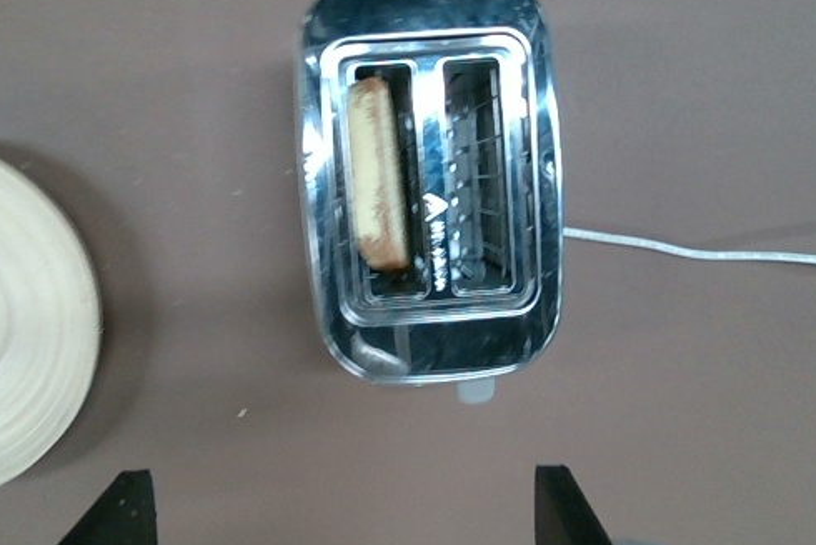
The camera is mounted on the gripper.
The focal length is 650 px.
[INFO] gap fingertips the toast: 9.1 inches
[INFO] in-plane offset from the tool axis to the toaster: right 1.4 inches, then up 2.5 inches
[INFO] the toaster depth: 15.0 inches
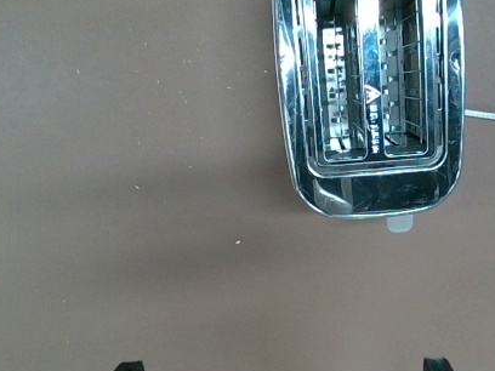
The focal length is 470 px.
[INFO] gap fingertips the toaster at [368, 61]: 11.0 inches
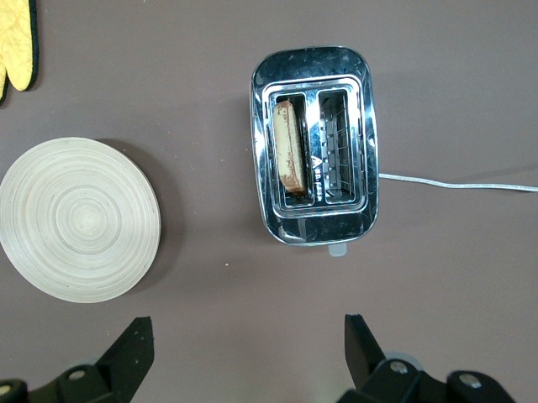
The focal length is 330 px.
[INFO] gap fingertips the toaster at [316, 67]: 12.8 inches
